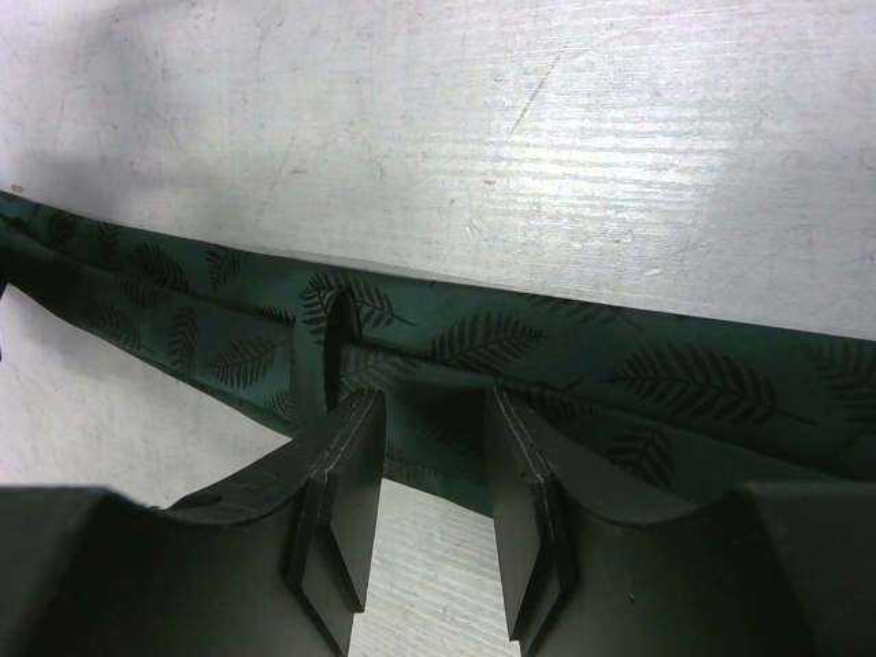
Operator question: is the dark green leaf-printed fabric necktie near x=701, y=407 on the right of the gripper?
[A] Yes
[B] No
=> [A]
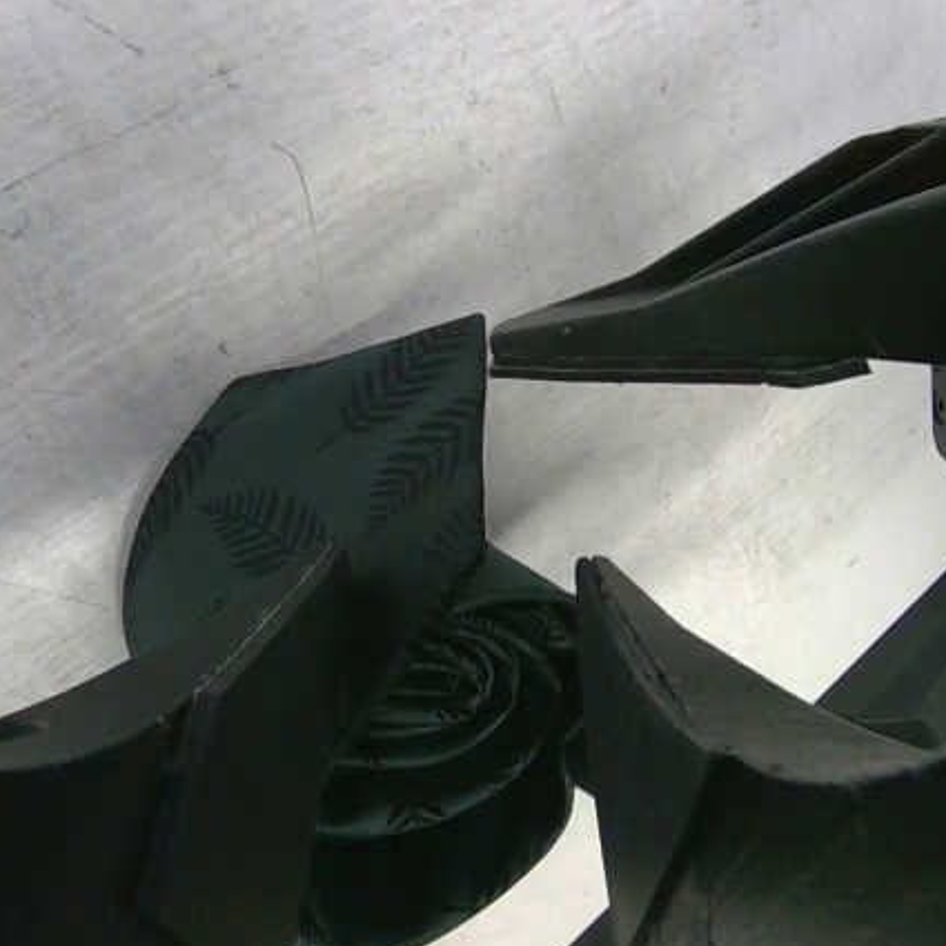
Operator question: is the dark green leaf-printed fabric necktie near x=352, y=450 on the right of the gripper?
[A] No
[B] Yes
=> [A]
